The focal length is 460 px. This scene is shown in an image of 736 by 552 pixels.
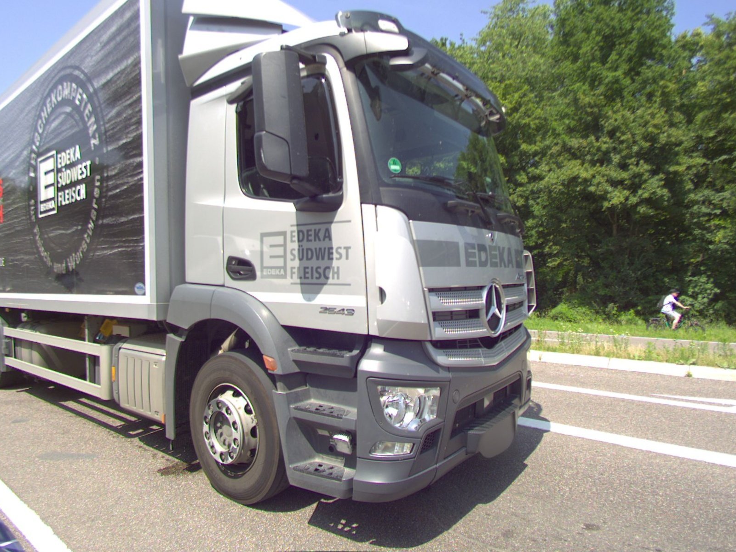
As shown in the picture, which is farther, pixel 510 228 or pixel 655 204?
pixel 655 204

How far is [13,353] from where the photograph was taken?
567cm

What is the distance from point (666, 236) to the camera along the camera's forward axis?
78.9 feet

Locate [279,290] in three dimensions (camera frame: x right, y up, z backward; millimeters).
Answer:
(-541, -85, -2760)

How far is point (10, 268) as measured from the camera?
17.5 feet

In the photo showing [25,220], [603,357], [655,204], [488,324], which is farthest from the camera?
[655,204]

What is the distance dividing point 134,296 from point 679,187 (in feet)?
70.3

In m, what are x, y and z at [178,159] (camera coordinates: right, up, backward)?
(-1.47, 0.87, -3.45)

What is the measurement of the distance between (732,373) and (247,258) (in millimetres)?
6828

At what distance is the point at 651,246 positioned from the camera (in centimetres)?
2068

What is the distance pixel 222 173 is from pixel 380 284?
1427 mm

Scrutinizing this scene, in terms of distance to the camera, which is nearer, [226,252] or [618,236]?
[226,252]

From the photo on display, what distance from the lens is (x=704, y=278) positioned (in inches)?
826

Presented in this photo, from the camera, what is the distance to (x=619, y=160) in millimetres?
19480

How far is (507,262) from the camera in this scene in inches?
125

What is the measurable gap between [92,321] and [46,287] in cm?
84

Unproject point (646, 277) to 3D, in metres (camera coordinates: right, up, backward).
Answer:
(12.58, -0.04, -21.76)

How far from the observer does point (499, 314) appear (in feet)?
10.1

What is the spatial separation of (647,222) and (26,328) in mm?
24040

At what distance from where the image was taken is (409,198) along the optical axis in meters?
2.47

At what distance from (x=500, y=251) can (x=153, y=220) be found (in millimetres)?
2605

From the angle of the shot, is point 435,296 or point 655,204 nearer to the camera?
point 435,296

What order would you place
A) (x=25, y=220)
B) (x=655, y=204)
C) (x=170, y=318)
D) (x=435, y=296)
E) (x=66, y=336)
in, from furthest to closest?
1. (x=655, y=204)
2. (x=66, y=336)
3. (x=25, y=220)
4. (x=170, y=318)
5. (x=435, y=296)
